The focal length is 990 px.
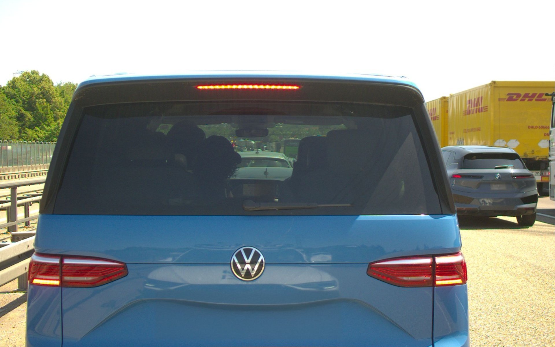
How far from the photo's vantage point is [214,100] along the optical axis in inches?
151

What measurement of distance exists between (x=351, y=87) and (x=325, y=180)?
391mm

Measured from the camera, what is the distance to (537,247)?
16.1m

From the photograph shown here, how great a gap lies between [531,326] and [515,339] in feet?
2.29

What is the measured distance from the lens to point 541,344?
796 cm

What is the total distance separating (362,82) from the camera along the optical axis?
13.6ft

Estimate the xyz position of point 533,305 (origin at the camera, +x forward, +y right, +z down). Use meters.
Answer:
(9.97, 2.59, 1.35)

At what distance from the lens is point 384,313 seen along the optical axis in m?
3.76

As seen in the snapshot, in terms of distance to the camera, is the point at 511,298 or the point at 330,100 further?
the point at 511,298

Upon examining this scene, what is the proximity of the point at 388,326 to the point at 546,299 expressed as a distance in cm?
706

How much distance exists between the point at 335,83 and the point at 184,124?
0.70 m

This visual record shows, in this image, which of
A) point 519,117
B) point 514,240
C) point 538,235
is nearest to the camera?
point 514,240

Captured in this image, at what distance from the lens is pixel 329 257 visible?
3753 mm

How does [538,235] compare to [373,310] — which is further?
[538,235]

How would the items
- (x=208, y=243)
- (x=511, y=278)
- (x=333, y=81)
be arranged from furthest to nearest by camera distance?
(x=511, y=278) > (x=333, y=81) > (x=208, y=243)

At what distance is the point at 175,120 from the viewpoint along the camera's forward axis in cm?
389

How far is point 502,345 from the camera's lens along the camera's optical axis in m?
7.97

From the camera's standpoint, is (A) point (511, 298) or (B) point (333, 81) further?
(A) point (511, 298)

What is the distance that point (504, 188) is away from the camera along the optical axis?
19769mm

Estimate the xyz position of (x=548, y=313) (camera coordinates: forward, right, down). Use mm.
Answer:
(9598, 2640, 1377)

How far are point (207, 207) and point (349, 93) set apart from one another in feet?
2.35

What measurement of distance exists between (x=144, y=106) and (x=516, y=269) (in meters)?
10.2

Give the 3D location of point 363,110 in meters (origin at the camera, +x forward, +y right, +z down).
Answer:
(3.84, 0.34, -0.23)
